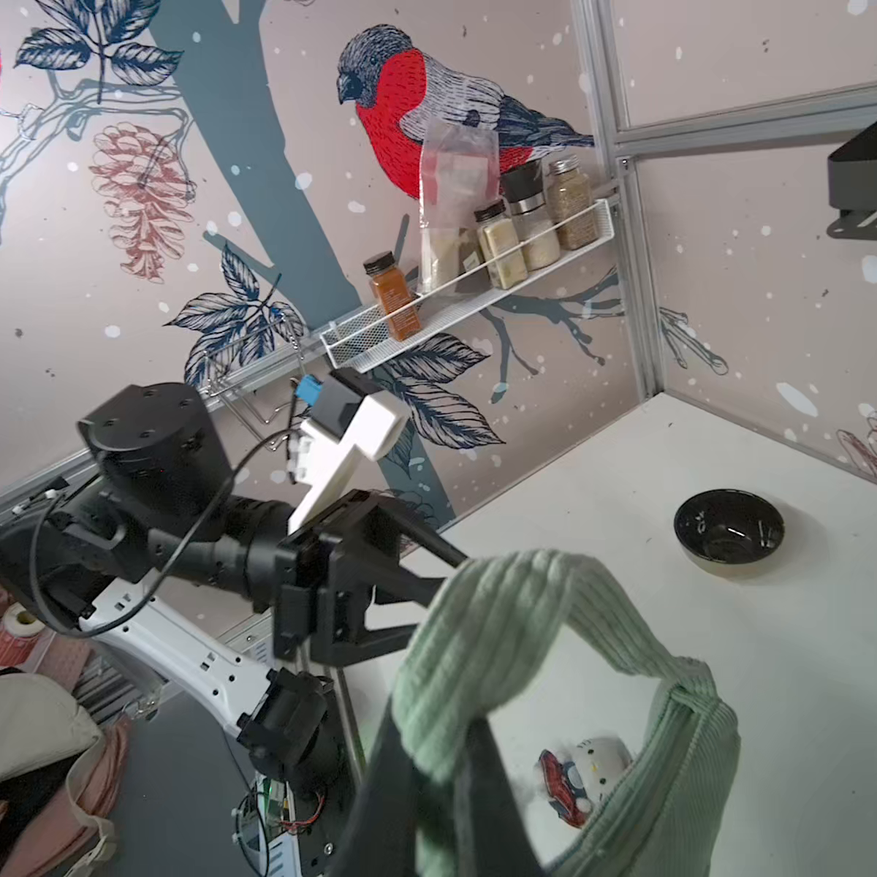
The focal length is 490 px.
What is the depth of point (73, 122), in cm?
56.2
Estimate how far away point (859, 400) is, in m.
0.645
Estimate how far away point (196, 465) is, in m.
0.275
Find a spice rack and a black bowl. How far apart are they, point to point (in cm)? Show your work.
Spice rack: pixel (359, 342), depth ≈ 70.8 cm
Black bowl: pixel (729, 525), depth ≈ 61.9 cm
Offset across the image ≈ 53.1 cm
Depth offset = 70.8 − 61.9 = 8.9 cm
Total distance = √(offset across the image² + depth offset²) = √(53.1² + 8.9²) = 53.8 cm
